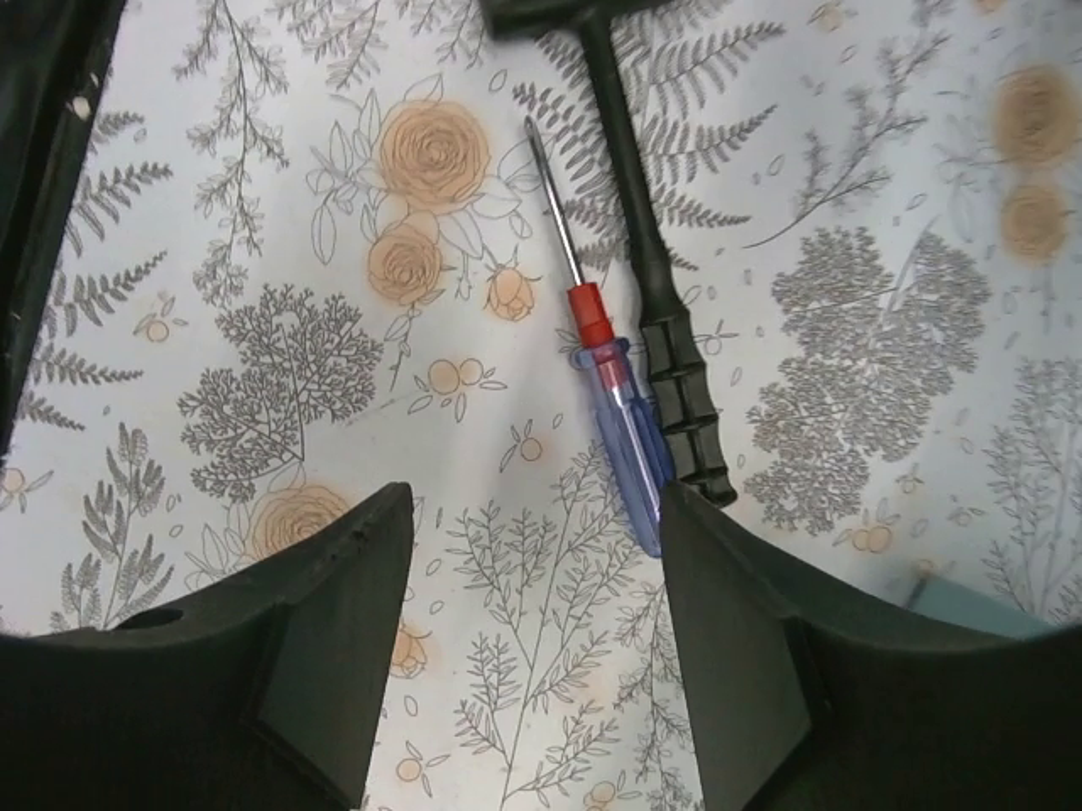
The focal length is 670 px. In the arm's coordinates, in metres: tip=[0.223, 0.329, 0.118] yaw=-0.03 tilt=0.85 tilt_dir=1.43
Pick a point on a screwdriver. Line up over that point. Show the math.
Screwdriver: pixel (633, 440)
Going straight down, the gripper lands at: (505, 456)
Error right in the image ≈ 0.045 m
Error up in the image ≈ 0.007 m
Image right, in the arm's axes = (cos(yaw), sin(yaw)) = (cos(-0.03), sin(-0.03)) = (1.000, -0.030)
Image up, in the arm's axes = (-sin(yaw), cos(yaw)) = (0.030, 1.000)
Move = error right * image right + error up * image up = 0.045 * (1.000, -0.030) + 0.007 * (0.030, 1.000) = (0.045, 0.006) m
Target = tip + move = (0.223, 0.329) + (0.045, 0.006) = (0.268, 0.335) m
Distance to move = sqrt(0.045^2 + 0.006^2) = 0.045 m
Already lined up (within 0.02 m)? 0.045 >= 0.02, so no
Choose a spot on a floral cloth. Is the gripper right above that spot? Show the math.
Floral cloth: pixel (306, 311)
Going straight down, the gripper lands at: (505, 456)
Error right in the image ≈ -0.072 m
Error up in the image ≈ 0.052 m
Image right, in the arm's axes = (cos(yaw), sin(yaw)) = (cos(-0.03), sin(-0.03)) = (1.000, -0.030)
Image up, in the arm's axes = (-sin(yaw), cos(yaw)) = (0.030, 1.000)
Move = error right * image right + error up * image up = -0.072 * (1.000, -0.030) + 0.052 * (0.030, 1.000) = (-0.070, 0.054) m
Target = tip + move = (0.223, 0.329) + (-0.070, 0.054) = (0.153, 0.383) m
Distance to move = sqrt((-0.070)^2 + 0.054^2) = 0.088 m
Lined up (within 0.02 m)? 0.088 >= 0.02, so no
